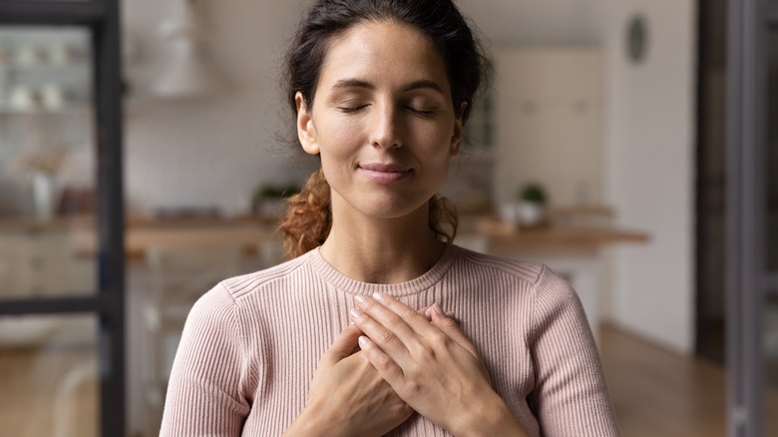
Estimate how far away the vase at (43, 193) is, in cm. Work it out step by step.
Endpoints: (42, 172), (45, 221)
Real span ≈ 11.9 cm
Span in the image = √((45 − 42)² + (221 − 172)²) = 49 px
Focal length ≈ 940 px
Depth = focal length × real span / span in the image = 940 × 11.9 / 49 = 228.3 cm
